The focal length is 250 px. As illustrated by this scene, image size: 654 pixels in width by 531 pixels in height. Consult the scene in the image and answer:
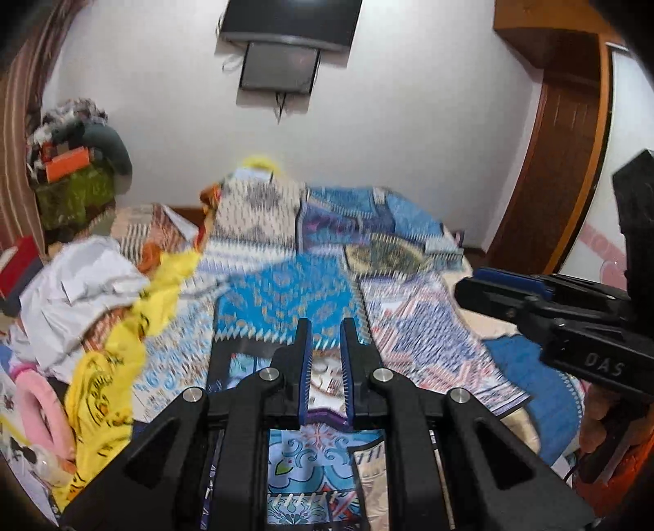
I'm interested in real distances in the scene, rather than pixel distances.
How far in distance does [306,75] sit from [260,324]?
52.22 inches

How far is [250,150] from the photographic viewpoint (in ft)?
4.357

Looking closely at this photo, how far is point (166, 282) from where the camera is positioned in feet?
1.422

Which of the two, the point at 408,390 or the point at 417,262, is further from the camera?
the point at 417,262

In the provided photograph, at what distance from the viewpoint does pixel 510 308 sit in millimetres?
110

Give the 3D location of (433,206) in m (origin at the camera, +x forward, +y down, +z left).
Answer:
(1.810, -0.446, -0.828)

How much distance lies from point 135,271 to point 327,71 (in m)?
1.370

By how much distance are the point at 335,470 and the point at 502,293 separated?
0.688 feet

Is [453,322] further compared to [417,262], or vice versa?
[417,262]

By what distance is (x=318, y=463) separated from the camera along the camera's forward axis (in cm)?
18.3

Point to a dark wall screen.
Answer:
[286,24]

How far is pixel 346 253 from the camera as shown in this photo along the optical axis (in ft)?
1.859

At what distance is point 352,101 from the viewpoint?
4.154ft

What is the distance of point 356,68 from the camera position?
1136 mm

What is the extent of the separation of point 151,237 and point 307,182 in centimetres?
101.3

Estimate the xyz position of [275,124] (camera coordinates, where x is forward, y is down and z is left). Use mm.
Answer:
(1267, -801, 303)

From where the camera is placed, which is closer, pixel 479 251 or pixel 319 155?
pixel 319 155

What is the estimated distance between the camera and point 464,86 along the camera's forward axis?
49.34 inches
